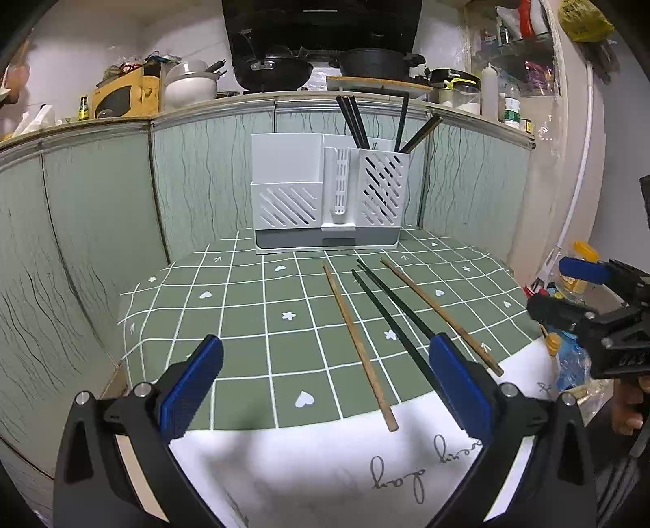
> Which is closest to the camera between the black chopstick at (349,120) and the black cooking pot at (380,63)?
The black chopstick
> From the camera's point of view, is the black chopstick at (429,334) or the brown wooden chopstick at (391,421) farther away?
The black chopstick
